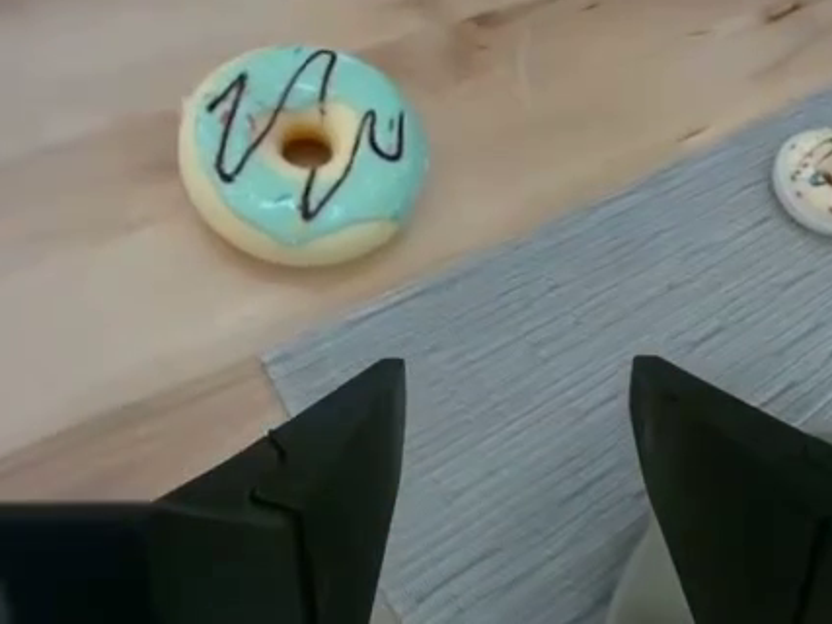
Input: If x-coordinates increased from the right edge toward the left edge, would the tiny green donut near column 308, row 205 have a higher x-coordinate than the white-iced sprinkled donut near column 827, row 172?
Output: yes
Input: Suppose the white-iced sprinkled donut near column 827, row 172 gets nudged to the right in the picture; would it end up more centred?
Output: no
